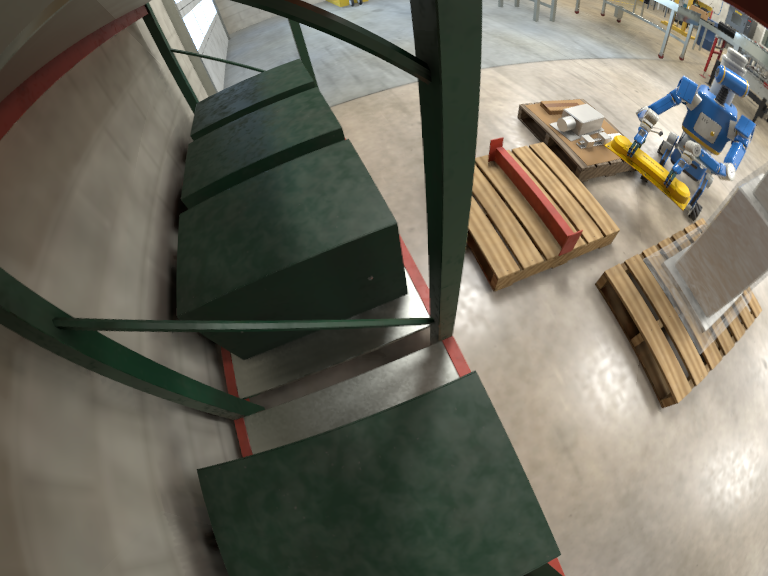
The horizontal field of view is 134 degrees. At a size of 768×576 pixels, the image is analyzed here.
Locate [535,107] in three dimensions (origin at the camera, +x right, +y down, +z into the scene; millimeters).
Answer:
(1042, -1241, 1865)

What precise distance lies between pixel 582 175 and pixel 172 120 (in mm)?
2482

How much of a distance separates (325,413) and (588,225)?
1432mm

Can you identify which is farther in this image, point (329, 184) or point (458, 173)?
point (329, 184)

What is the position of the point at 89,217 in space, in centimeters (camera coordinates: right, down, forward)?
(-90.9, -21.8, 71.3)

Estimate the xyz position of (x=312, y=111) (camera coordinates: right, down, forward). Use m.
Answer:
(-0.306, -0.756, 1.250)

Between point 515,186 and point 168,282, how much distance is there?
1.66m

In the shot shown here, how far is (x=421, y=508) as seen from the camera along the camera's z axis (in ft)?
1.78

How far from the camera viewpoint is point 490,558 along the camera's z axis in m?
0.47

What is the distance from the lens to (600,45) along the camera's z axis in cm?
277.9

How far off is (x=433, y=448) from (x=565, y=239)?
3.605 ft

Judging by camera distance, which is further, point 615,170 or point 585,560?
point 615,170

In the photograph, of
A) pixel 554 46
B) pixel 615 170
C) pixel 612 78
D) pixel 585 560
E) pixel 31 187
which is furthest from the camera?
pixel 554 46

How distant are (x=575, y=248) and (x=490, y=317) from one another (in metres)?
0.52

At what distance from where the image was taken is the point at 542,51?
2627mm

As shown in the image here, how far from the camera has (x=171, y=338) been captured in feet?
3.31

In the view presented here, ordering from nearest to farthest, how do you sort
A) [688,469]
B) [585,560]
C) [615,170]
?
[585,560] < [688,469] < [615,170]

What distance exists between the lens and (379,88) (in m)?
2.41

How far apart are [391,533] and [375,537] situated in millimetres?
33

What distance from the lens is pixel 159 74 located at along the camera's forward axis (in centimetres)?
143.1

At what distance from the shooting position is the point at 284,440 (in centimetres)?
103.4

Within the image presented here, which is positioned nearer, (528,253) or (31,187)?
(31,187)

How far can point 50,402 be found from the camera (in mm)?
405
